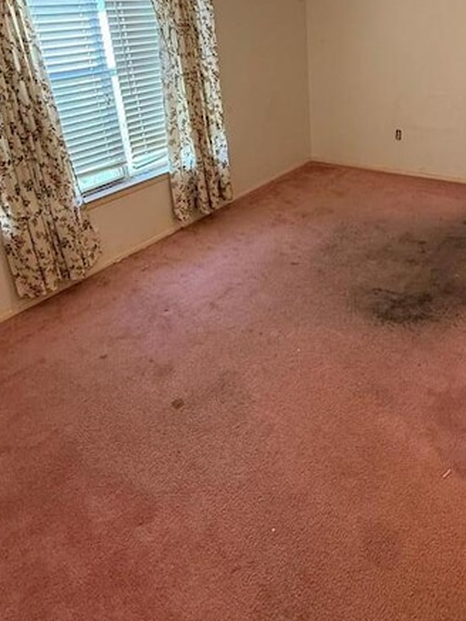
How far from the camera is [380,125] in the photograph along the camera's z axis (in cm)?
424

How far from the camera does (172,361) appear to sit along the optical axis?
2504 millimetres

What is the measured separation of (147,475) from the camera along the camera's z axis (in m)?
2.00

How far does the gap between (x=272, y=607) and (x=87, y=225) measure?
89.7 inches

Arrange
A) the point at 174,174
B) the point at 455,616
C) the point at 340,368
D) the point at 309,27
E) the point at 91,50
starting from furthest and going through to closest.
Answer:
the point at 309,27 > the point at 174,174 > the point at 91,50 > the point at 340,368 > the point at 455,616

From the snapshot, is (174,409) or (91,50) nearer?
(174,409)

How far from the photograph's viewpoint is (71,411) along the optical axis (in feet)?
7.65

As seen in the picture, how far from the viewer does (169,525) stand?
1830 mm

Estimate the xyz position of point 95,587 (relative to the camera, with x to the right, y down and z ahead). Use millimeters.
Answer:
(-389, 779, 1707)

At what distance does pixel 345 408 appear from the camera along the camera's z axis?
83.8 inches

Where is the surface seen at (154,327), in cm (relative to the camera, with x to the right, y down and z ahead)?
(-41, 5, 275)

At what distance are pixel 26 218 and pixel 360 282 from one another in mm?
1951

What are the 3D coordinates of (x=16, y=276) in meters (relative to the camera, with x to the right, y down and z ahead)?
(-1.22, -0.24, 2.91)

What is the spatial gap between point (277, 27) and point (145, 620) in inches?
161

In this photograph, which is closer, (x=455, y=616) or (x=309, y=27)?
(x=455, y=616)

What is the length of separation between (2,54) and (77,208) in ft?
3.09

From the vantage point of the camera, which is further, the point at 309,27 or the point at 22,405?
the point at 309,27

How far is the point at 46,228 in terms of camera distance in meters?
2.89

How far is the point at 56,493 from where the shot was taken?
200 centimetres

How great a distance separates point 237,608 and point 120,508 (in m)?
0.54

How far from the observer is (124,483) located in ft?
6.53

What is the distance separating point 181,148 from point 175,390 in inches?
74.9

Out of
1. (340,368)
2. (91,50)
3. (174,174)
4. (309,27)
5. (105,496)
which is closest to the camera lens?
(105,496)
